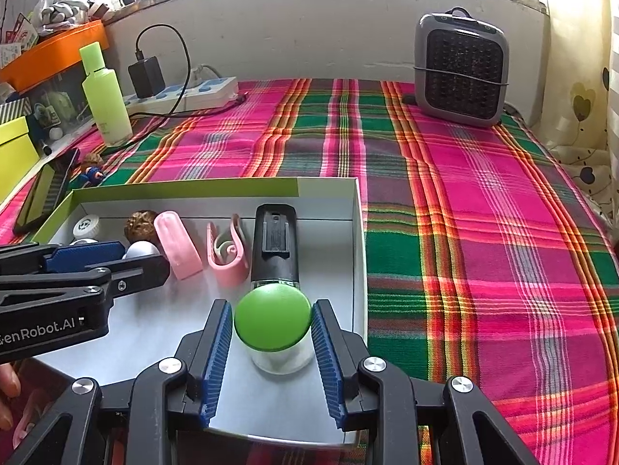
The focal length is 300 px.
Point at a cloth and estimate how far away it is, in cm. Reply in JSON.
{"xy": [496, 281], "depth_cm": 14.2}
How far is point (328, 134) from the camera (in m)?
0.29
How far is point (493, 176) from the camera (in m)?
0.21
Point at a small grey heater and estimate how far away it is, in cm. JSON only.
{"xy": [462, 55], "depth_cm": 22.8}
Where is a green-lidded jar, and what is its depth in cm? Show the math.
Location: (271, 319)
Edge pixels: (236, 330), (309, 326)
Size in the image = √((309 - 236)² + (330 - 326)²) = 73 px
Actual size ≈ 2.9 cm
Depth = focal length · actual size / size in the image = 300 · 2.9 / 73 = 11.9 cm
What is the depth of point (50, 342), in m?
0.08
